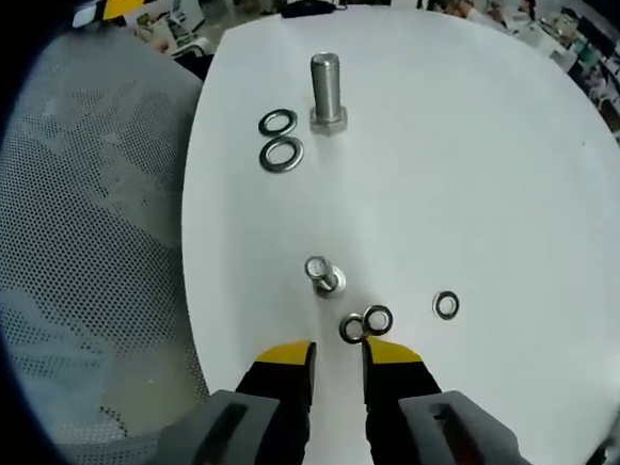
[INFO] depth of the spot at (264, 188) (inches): 6.6
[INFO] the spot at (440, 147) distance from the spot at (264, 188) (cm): 15.0
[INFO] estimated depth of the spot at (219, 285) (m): 0.148
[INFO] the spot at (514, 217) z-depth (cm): 13.4
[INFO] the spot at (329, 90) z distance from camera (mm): 135
